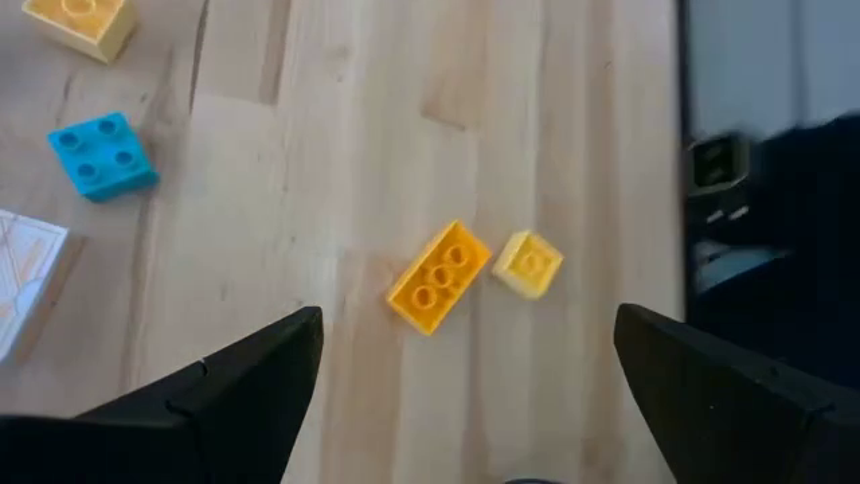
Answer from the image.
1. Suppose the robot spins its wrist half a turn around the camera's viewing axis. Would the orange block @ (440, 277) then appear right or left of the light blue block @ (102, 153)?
left
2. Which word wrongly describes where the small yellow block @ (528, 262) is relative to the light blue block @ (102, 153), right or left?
left
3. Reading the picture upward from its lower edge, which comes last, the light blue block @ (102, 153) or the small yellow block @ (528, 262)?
the light blue block
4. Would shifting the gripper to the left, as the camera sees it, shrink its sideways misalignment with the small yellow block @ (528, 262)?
no
